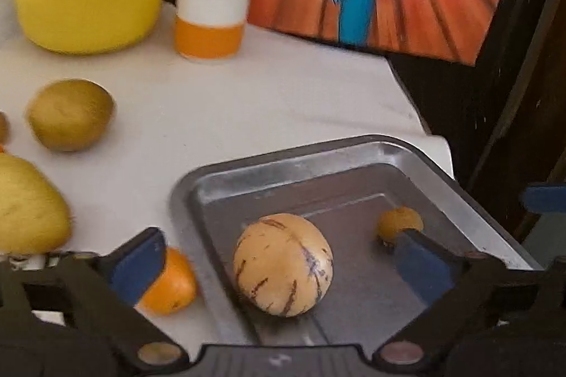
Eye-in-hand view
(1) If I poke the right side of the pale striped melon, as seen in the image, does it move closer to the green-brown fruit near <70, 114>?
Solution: yes
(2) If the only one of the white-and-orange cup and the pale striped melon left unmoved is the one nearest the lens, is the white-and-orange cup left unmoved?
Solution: no
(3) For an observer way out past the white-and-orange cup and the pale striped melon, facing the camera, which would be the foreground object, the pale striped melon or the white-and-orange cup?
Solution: the white-and-orange cup
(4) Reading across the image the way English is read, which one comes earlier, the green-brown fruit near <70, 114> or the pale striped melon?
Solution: the green-brown fruit
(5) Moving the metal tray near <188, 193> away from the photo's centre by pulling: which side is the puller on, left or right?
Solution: left
